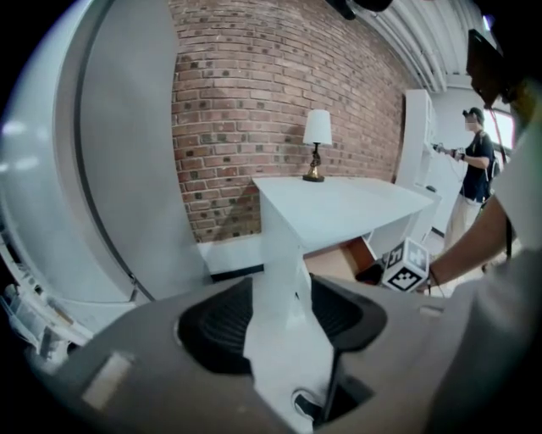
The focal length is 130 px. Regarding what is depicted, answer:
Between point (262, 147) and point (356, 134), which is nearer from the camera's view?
point (262, 147)

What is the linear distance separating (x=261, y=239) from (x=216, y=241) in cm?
30.1

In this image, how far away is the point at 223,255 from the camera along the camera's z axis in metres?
0.83

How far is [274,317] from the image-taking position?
0.66 m

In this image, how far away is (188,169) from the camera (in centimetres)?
55.9

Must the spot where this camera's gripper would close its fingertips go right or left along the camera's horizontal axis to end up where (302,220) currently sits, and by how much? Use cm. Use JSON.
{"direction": "right", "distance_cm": 5.2}

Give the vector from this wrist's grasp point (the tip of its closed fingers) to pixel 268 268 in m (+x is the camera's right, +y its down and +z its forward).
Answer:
(-0.056, 0.271, 0.623)

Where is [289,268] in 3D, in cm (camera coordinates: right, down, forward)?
(3.9, 17.2, 38.7)

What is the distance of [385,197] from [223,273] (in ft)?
3.78

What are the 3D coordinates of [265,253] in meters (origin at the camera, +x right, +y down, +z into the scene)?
(-0.070, 0.238, 0.762)

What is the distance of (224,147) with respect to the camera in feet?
1.91

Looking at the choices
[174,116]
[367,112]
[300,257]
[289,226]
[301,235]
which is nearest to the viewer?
[301,235]

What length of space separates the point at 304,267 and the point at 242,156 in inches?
23.79

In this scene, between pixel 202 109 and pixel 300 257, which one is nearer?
pixel 300 257

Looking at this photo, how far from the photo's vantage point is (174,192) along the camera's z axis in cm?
46.5

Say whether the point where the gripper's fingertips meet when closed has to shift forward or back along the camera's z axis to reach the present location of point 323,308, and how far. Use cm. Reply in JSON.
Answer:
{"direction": "back", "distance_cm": 3.8}

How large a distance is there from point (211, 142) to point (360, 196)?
74.7 centimetres

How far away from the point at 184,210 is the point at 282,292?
1.991ft

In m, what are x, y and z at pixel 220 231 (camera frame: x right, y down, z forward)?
(-0.359, 0.112, 0.774)

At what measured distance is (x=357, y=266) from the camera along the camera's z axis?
1.513 feet

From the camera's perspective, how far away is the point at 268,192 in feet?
1.55

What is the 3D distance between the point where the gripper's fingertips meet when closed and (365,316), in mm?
78

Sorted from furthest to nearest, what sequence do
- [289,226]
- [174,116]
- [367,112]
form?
[367,112], [174,116], [289,226]

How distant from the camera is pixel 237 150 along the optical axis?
614mm

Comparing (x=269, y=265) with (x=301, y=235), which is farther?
(x=269, y=265)

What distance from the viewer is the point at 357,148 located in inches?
34.75
